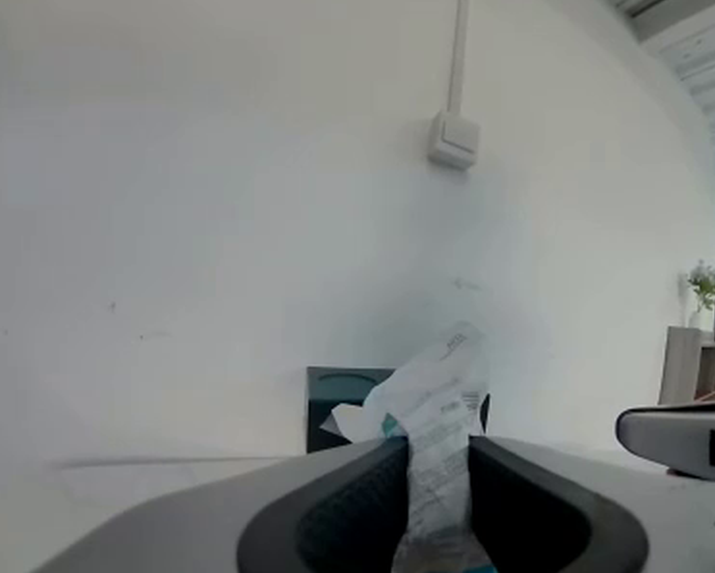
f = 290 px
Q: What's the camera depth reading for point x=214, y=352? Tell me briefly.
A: Close to 43.8 cm.
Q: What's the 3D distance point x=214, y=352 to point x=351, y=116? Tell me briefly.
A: Looks like 44.1 cm.
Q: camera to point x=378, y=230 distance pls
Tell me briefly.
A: The camera is 48.6 cm from point x=378, y=230.
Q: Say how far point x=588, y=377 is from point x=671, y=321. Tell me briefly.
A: Somewhere around 58.2 cm.
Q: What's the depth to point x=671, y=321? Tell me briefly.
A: About 67.5 cm from the camera.
